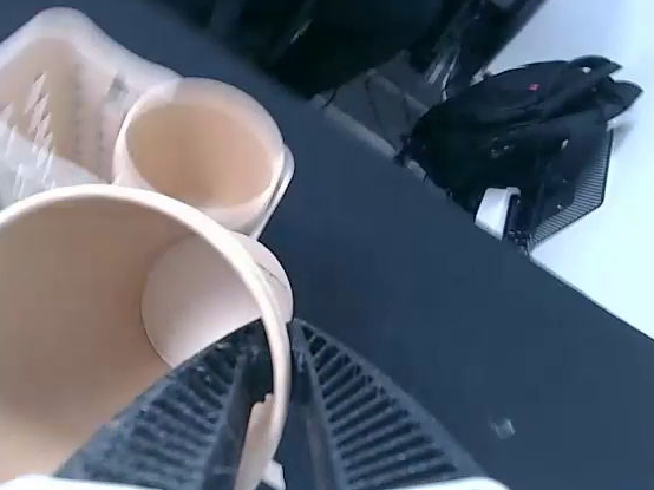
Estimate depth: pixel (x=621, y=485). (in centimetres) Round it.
About 45 cm
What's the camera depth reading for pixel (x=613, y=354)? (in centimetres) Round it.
About 50 cm
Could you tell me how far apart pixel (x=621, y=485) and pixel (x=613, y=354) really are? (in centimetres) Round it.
About 11 cm
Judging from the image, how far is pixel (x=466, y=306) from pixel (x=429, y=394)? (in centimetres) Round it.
About 9 cm
